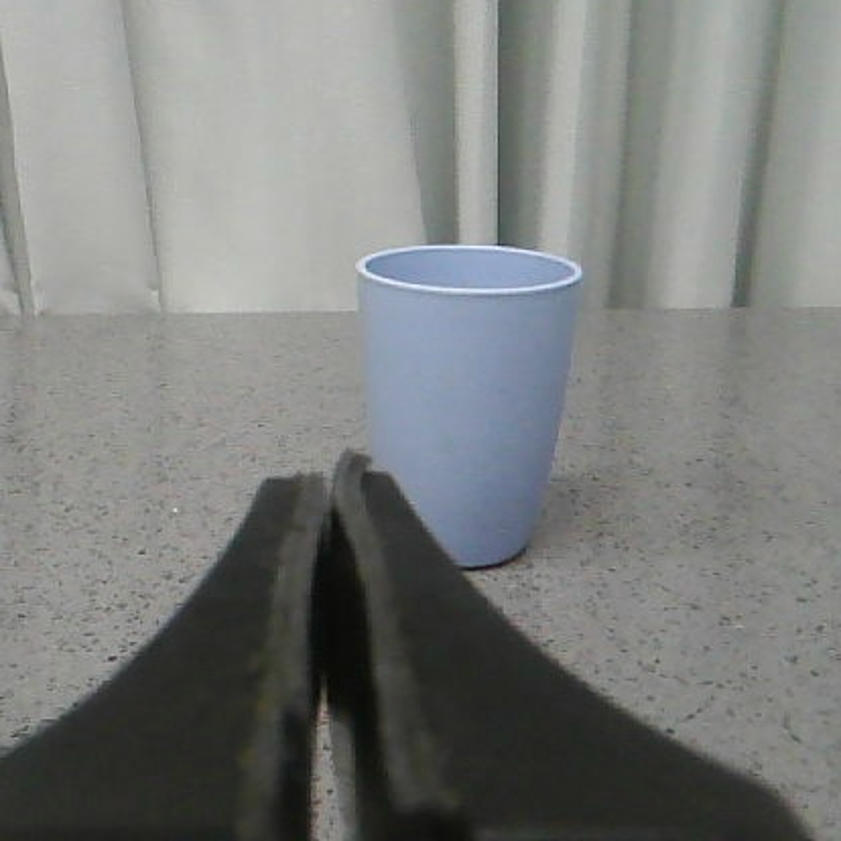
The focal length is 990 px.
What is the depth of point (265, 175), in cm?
68.1
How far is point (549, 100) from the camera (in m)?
0.702
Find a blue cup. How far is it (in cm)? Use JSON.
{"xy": [470, 324], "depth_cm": 31.9}
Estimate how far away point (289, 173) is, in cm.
67.9
